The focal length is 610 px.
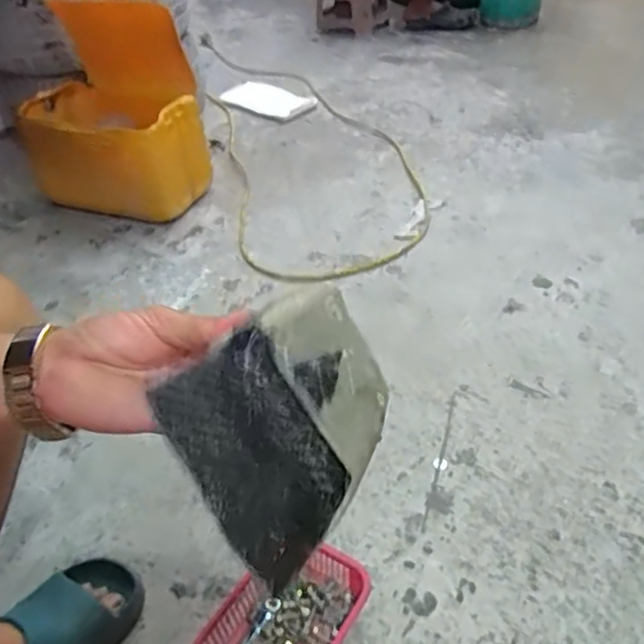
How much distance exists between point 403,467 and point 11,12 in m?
1.550

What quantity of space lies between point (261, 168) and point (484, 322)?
2.863 feet

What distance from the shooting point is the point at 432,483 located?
0.841 meters

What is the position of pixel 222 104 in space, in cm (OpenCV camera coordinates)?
(-33.7, -73.5, 206.1)

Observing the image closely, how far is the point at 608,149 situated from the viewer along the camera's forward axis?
1677 millimetres

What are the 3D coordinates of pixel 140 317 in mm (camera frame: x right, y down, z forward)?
(-101, -3, 339)

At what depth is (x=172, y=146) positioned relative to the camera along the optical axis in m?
1.382

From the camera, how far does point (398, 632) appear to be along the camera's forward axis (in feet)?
2.276

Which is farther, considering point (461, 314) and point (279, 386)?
point (461, 314)

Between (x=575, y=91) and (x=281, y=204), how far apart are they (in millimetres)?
1102

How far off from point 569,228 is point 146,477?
987mm

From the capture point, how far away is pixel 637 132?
1.739m

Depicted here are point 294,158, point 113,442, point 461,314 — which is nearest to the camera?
point 113,442

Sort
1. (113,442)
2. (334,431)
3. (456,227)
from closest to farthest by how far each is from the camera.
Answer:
(334,431) → (113,442) → (456,227)

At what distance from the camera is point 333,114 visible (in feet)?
6.443

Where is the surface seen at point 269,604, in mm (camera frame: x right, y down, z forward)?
(-60, 324, 709)

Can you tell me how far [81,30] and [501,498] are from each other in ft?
4.596

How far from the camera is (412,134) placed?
5.896 feet

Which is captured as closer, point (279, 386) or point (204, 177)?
point (279, 386)

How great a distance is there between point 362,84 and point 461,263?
1186 mm

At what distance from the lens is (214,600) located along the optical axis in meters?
0.735

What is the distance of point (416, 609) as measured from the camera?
2.337 feet

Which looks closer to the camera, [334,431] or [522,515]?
[334,431]
